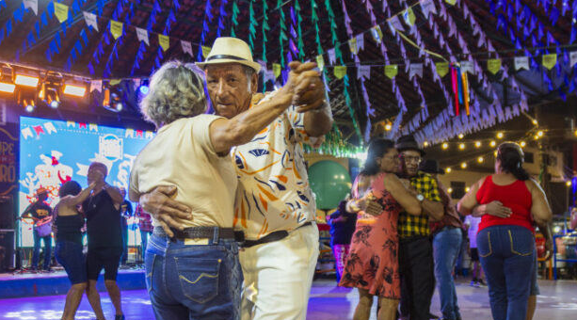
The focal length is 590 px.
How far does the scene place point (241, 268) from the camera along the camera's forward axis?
221 cm

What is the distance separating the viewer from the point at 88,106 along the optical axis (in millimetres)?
15322

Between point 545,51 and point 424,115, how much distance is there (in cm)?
551

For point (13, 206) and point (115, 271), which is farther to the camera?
point (13, 206)

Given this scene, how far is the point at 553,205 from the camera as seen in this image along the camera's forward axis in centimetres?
1799

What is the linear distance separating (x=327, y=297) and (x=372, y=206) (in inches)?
224

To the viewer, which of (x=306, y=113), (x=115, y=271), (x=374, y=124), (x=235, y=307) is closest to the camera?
(x=235, y=307)

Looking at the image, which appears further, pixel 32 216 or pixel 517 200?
pixel 32 216

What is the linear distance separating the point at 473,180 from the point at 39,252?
1638 cm

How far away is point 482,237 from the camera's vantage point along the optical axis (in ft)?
14.4

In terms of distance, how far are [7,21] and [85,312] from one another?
7.87 metres

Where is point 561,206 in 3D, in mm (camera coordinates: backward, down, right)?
(-18275, 1398, 8172)

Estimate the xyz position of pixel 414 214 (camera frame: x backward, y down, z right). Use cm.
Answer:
(-381, 34, 80)

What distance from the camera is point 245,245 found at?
231 centimetres

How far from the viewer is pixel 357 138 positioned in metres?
21.1

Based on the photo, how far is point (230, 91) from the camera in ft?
7.57

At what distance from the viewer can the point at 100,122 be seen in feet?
50.9

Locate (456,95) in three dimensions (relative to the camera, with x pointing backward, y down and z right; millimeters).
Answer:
(-13309, -1428, 3713)

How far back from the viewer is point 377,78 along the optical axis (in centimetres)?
1633

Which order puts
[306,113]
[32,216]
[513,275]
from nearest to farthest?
[306,113] → [513,275] → [32,216]

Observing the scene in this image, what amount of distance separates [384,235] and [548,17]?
31.0 ft

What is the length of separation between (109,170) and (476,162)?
43.6ft

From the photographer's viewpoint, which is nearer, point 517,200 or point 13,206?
point 517,200
